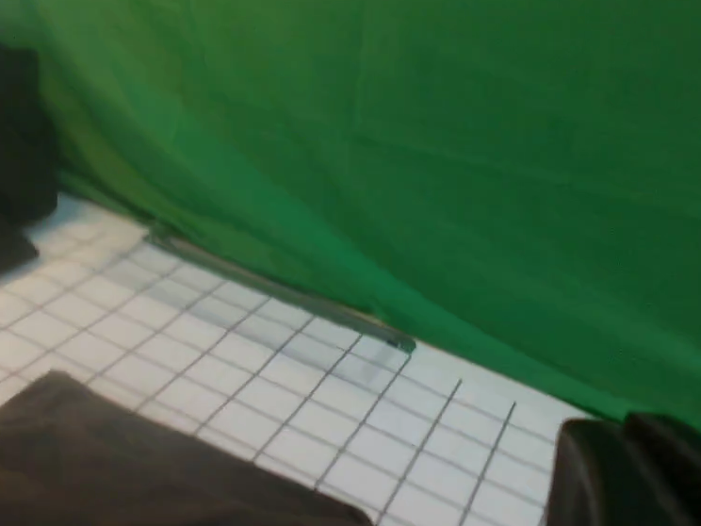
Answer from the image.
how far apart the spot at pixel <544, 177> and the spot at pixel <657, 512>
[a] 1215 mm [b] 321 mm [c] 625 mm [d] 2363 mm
c

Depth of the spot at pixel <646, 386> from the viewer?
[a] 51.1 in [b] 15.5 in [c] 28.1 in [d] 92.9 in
c

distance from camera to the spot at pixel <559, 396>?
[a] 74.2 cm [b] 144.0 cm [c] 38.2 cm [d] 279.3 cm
a

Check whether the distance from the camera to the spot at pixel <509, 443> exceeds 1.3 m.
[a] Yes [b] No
b

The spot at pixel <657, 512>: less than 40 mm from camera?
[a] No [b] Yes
a

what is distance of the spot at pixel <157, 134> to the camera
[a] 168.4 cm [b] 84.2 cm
b

